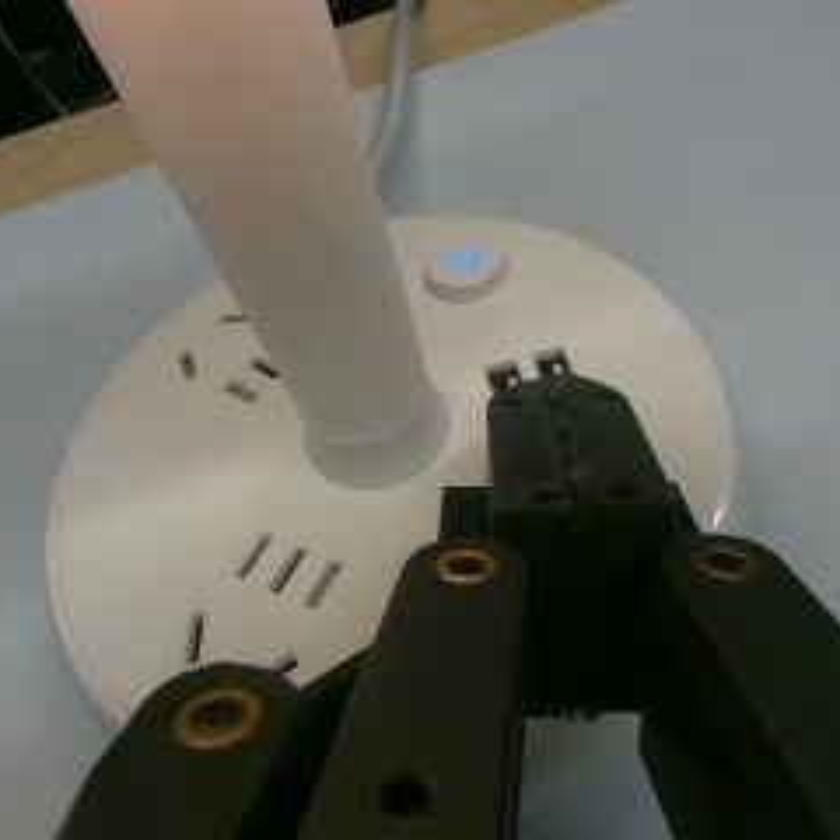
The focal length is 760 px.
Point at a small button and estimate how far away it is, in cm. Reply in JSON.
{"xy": [467, 264], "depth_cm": 14.6}
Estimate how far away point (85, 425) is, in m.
0.137
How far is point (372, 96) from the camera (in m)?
0.255
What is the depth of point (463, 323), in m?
0.140
